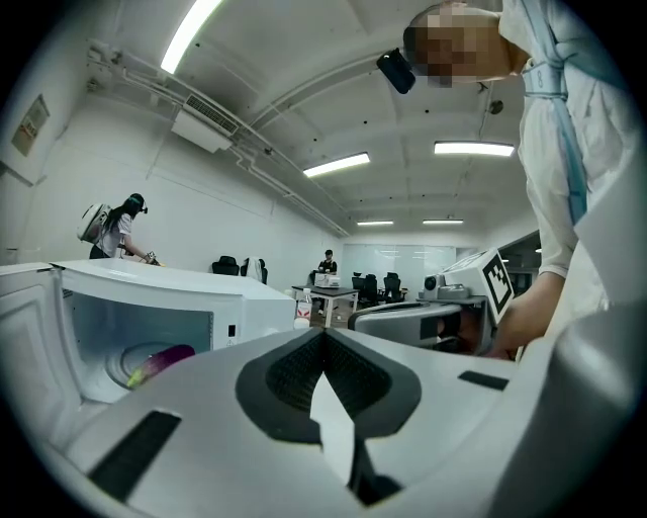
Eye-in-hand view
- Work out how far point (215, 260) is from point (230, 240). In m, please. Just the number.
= 0.50
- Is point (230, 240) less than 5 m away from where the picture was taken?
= yes
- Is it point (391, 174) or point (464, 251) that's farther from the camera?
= point (464, 251)
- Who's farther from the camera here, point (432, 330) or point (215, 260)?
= point (215, 260)
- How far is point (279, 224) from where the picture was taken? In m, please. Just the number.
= 3.82
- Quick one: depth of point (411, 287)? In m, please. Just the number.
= 4.85
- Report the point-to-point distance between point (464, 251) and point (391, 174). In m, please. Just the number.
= 4.25
